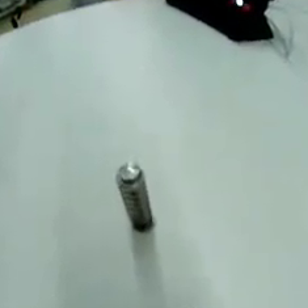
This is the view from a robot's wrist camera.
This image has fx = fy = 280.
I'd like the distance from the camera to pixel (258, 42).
roughly 35.3 centimetres
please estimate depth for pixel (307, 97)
roughly 26.5 centimetres
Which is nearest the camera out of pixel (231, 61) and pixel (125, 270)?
pixel (125, 270)
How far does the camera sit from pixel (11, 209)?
roughly 20.4 centimetres
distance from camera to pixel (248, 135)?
roughly 23.1 centimetres
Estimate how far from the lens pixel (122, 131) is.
roughly 24.7 centimetres
